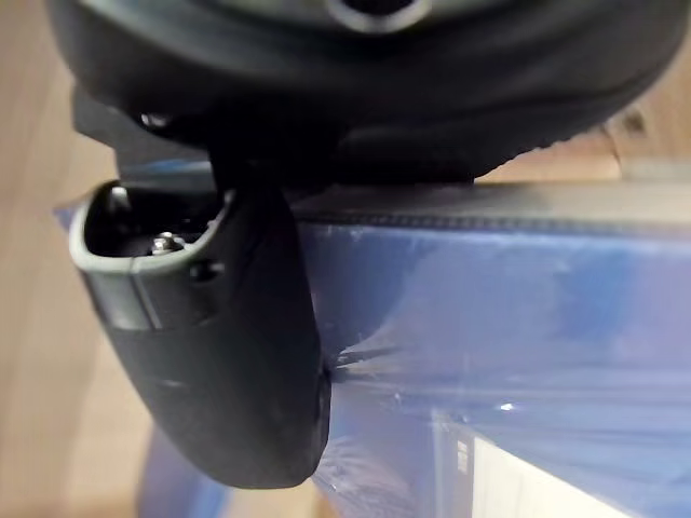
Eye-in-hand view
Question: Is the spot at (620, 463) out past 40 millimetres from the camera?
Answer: yes

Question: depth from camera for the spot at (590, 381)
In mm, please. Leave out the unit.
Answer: 71

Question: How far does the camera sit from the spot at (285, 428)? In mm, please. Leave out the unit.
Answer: 72

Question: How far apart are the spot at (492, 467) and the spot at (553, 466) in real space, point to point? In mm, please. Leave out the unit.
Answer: 16

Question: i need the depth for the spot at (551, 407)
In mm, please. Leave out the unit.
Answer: 77

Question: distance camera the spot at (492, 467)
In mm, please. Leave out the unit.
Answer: 96

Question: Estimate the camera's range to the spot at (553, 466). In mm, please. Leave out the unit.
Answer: 90

